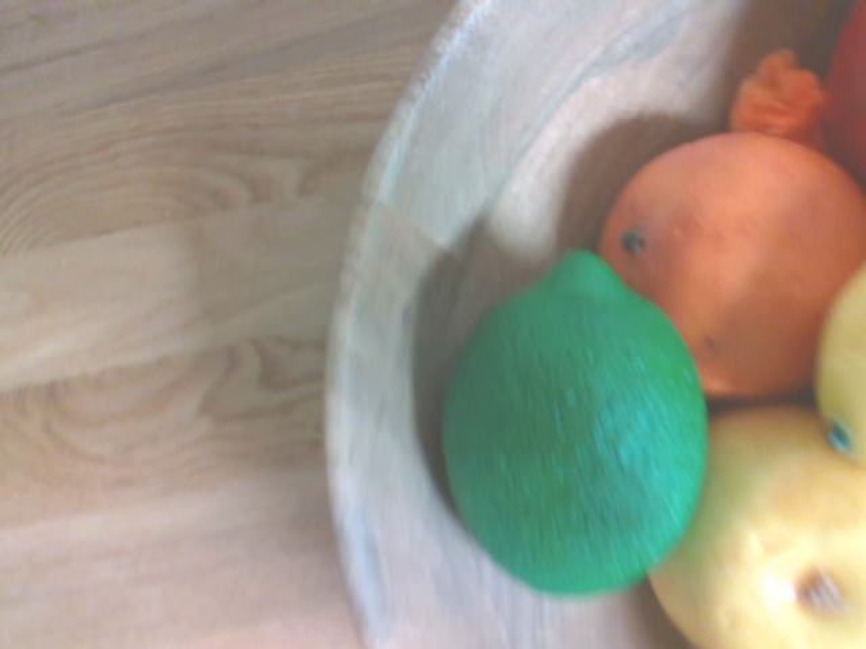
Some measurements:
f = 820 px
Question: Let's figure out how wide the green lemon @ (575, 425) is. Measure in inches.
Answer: About 2.8 in.

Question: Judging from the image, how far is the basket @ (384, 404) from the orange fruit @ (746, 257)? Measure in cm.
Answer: About 10.0 cm.

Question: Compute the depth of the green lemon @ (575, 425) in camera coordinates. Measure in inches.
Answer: About 7.6 in.

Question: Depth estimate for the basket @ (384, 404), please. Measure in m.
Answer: About 0.203 m.

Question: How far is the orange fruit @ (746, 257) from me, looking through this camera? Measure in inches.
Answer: About 8.4 in.

